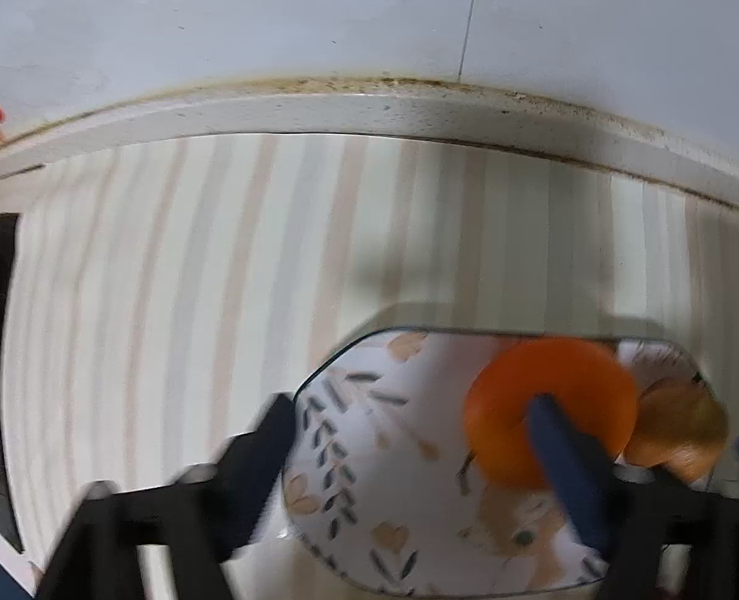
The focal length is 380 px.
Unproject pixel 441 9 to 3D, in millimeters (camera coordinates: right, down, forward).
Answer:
(30, -140, 140)

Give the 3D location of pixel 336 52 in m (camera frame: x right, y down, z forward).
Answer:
(-0.023, -0.140, 0.182)

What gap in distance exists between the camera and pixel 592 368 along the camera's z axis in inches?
5.43

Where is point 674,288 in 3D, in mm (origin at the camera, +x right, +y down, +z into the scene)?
(217, -8, 206)

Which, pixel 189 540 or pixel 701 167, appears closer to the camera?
pixel 189 540

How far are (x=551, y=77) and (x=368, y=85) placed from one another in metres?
0.108

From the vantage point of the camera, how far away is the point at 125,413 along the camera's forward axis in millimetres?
233

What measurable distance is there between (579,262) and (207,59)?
0.274 meters

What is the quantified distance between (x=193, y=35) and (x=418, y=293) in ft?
0.694

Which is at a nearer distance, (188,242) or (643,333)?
(643,333)

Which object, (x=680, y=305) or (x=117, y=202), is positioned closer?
(x=680, y=305)

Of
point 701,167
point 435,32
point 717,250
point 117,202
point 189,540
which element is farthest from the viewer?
point 117,202

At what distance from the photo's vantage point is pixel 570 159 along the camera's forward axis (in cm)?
22.9

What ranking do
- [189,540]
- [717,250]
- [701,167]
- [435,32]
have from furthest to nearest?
[717,250]
[701,167]
[435,32]
[189,540]

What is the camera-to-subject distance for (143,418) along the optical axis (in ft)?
0.758

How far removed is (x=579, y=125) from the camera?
0.190 m

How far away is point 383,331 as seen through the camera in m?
0.196

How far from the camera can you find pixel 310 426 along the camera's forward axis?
198 mm

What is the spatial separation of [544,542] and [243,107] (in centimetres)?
34.3

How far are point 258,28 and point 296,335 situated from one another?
0.183 meters

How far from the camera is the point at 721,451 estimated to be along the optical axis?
13.3 centimetres

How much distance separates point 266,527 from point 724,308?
0.374m

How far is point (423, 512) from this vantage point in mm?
197
